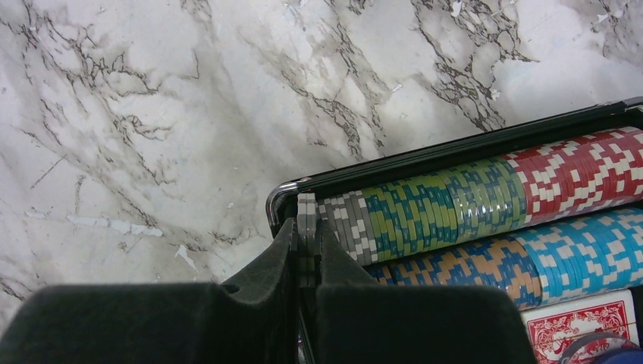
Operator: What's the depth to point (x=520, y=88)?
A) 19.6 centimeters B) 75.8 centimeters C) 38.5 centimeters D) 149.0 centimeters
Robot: A)
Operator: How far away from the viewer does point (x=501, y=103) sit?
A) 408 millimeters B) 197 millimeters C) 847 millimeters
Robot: B)
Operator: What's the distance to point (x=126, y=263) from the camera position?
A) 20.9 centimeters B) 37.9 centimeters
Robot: A)
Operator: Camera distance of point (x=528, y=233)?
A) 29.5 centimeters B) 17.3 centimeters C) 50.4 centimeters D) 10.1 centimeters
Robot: B)
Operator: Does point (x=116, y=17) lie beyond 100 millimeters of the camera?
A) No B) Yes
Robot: B)
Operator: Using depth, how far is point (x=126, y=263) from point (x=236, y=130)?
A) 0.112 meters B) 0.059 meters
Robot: A)
